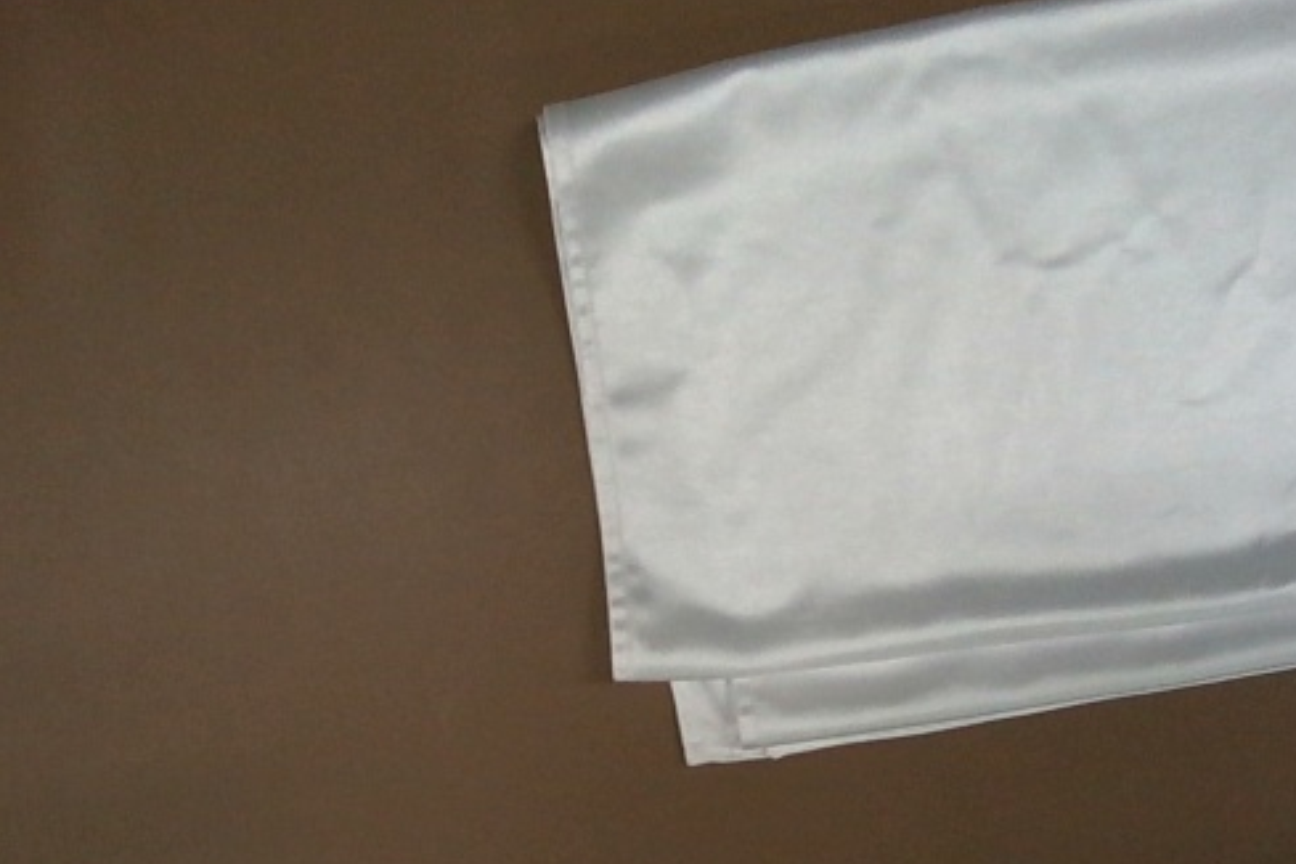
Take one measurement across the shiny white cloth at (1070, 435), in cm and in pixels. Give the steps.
Real size ≈ 35.6 cm
Opposite edges: (997, 13), (1115, 694)
Size in pixels = √((1115 − 997)² + (694 − 13)²) = 691 px
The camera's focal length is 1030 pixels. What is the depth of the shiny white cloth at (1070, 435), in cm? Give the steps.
Depth = focal length × real size ÷ size in pixels = 1030 × 35.6 ÷ 691 = 53.1 cm
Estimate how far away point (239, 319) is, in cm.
56.1
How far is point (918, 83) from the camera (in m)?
0.523
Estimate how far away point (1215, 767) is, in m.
0.545
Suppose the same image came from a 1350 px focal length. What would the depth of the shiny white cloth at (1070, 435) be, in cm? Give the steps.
Depth = focal length × real size ÷ size in pixels = 1350 × 35.6 ÷ 691 = 69.6 cm
